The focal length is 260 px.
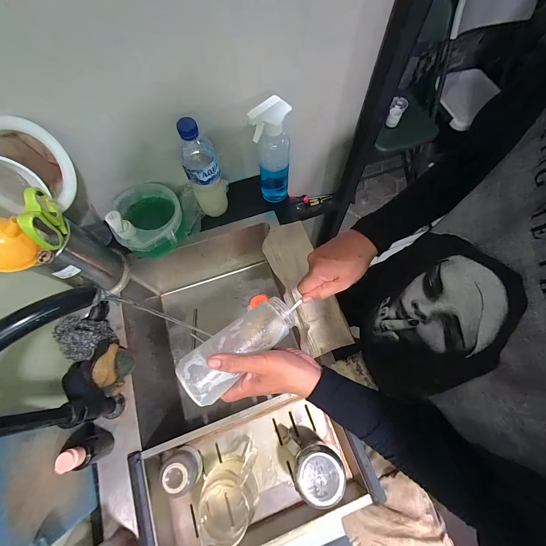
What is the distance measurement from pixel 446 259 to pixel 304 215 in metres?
0.62

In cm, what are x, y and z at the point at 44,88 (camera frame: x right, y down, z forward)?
(-35.1, -28.2, 39.6)

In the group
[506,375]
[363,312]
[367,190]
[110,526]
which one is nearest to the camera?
[506,375]

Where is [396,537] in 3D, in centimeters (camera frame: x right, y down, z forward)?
(19.2, 41.0, 40.0)

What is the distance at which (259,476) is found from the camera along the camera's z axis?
1.565ft

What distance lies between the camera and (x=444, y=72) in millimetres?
1589

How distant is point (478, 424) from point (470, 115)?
1963mm

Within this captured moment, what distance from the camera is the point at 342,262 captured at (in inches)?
14.37

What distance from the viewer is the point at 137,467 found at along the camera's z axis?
43.1 centimetres

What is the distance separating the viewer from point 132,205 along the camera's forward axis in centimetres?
55.9

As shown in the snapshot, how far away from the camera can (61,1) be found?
300mm

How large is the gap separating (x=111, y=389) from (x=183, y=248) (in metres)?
0.30

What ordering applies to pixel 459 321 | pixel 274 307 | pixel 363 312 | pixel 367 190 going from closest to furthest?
1. pixel 459 321
2. pixel 274 307
3. pixel 363 312
4. pixel 367 190

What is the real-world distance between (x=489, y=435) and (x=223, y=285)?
63.2 cm

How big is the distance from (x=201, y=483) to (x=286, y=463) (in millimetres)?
158

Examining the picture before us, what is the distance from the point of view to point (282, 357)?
0.33 meters

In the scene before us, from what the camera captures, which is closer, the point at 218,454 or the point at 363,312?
the point at 218,454

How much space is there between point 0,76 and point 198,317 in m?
0.58

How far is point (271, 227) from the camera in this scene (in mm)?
592

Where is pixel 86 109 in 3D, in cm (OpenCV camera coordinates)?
(-31.4, -27.5, 43.5)

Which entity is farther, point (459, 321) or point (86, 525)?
point (86, 525)

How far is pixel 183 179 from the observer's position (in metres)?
0.59
